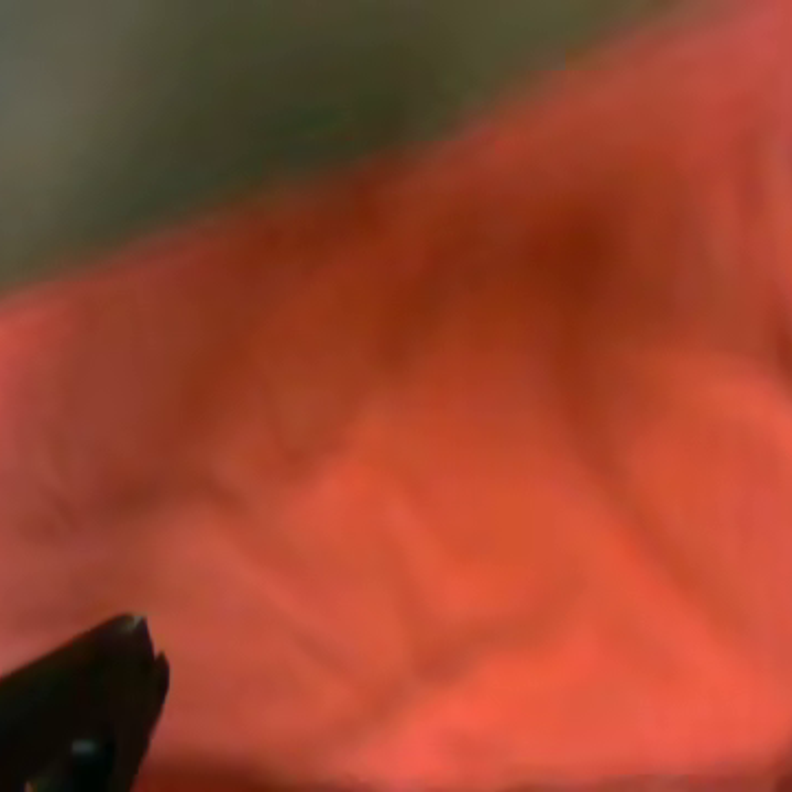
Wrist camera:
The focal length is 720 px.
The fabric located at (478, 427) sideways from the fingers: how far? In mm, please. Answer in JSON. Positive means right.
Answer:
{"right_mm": -4}
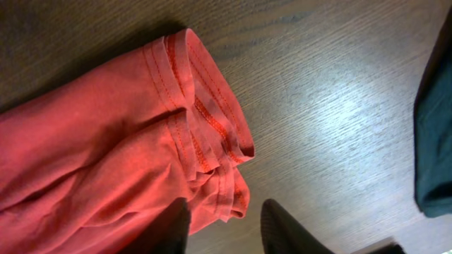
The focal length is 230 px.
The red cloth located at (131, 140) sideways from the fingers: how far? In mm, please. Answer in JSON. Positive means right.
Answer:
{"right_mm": -66}
